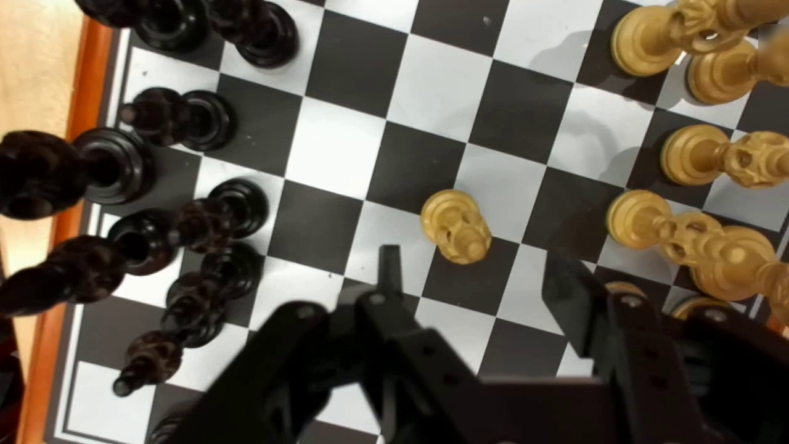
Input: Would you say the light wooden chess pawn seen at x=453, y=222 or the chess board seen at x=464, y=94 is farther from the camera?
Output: chess board
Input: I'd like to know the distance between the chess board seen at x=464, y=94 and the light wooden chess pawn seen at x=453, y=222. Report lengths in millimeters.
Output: 66
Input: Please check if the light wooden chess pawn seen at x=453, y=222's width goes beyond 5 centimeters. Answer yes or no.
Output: No
